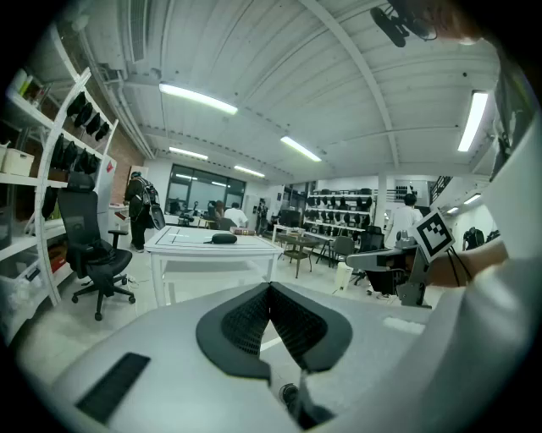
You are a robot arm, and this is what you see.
What is the distance between the camera and the case at x=224, y=239? Roughly is fine. Don't use digits. Answer: seventy-five centimetres
closer to camera: the spot at x=209, y=196 or the spot at x=356, y=258? Answer: the spot at x=356, y=258
Depth to the spot at x=307, y=213, please. Roughly is fine. Don't use digits. Answer: four hundred six centimetres
Looking at this photo, what's the depth of the spot at x=167, y=210? Roughly is fine. Don't use digits. Answer: four hundred fifteen centimetres
Can you tell how far the spot at x=192, y=144 is from the camera? Roughly is fine. Don't use digits. Answer: three hundred thirteen centimetres
